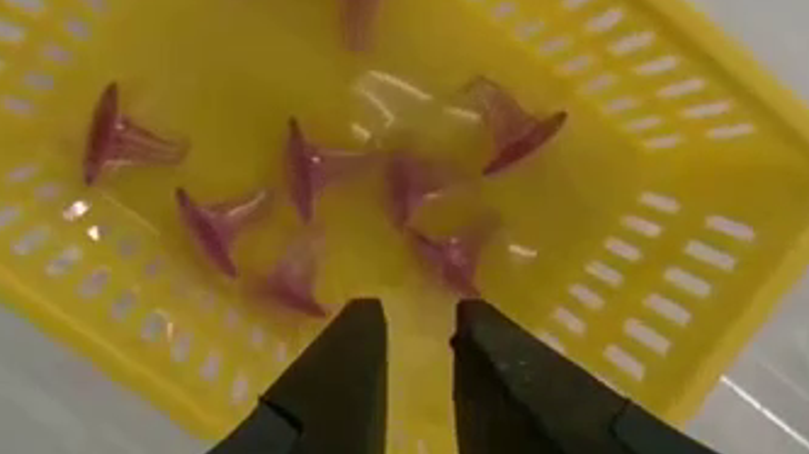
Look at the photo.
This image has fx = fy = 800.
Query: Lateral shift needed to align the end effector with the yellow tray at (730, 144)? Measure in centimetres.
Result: right: 7 cm
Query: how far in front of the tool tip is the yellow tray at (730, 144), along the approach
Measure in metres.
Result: 0.06 m
